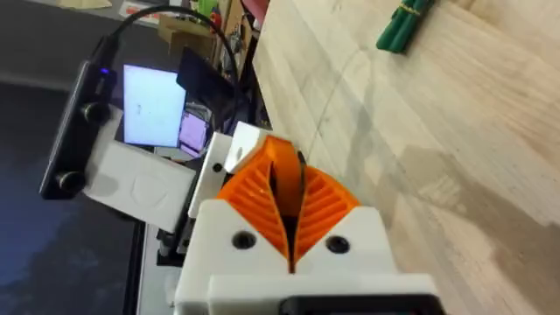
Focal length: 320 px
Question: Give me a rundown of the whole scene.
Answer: A white gripper with ribbed orange fingers is over a light wood-grain surface, with a dark green bundle tied by a tan band near the top. On the left there's a black device with a cable on a white mount, and behind it a lit screen and assorted clutter.

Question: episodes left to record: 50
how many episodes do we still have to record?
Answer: There are 50 episodes left to record.

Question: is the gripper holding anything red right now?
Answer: No, there's nothing red held between the gripper's fingers.

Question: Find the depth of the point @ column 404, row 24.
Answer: 0.310 m

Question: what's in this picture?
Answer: A wrist-camera view of a white and orange gripper above a pale wooden tabletop, with a dark green banded bundle on it and some equipment off to the left.

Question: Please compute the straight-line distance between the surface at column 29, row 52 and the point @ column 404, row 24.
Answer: 2.929 m

